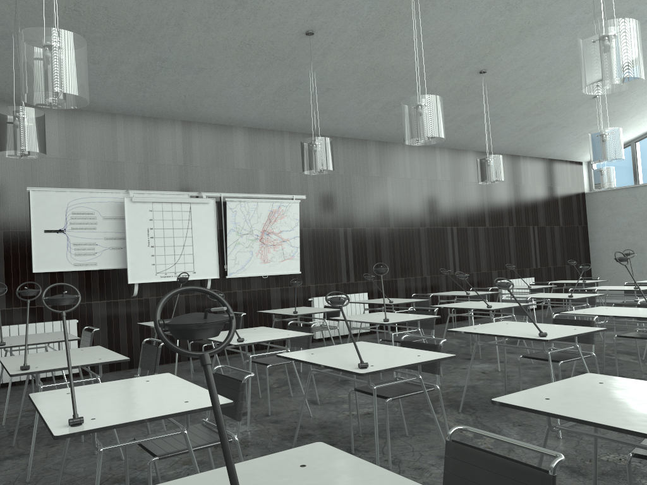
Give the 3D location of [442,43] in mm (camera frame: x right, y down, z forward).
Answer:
(1537, -2573, 7232)

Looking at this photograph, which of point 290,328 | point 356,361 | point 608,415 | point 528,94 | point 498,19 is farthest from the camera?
point 528,94

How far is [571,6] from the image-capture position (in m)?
7.07

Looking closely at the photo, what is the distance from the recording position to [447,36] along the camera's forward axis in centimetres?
712

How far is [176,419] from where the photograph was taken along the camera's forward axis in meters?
4.63

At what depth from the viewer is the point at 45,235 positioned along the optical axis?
21.4ft

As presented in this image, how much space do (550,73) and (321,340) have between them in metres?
5.40

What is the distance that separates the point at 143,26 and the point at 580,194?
34.6 ft

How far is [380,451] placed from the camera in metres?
3.61

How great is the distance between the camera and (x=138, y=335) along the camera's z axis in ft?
23.3

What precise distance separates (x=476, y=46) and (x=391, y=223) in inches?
128

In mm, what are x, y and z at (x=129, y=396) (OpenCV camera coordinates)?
(-904, 716, 2606)

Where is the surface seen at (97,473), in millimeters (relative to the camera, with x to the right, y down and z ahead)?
(-885, 907, 2195)

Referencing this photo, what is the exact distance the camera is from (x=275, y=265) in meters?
8.17

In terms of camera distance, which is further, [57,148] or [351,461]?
[57,148]

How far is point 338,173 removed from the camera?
9038 mm

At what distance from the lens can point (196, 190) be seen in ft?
25.1

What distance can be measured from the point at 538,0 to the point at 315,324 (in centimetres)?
492

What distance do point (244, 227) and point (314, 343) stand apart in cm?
211

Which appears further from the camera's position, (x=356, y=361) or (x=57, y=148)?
(x=57, y=148)

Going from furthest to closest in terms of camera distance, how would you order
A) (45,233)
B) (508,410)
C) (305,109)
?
(305,109)
(45,233)
(508,410)

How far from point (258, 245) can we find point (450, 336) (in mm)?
3226
